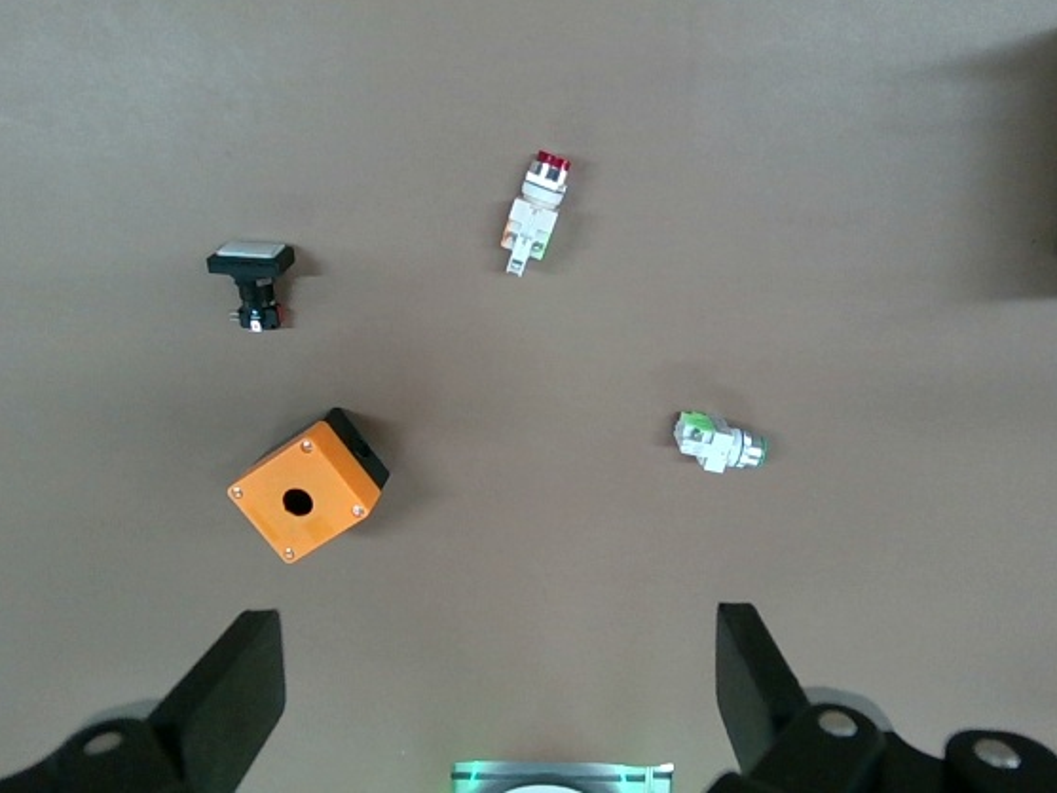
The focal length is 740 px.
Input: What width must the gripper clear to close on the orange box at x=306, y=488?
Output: The orange box at x=306, y=488 has a width of 0.095 m.
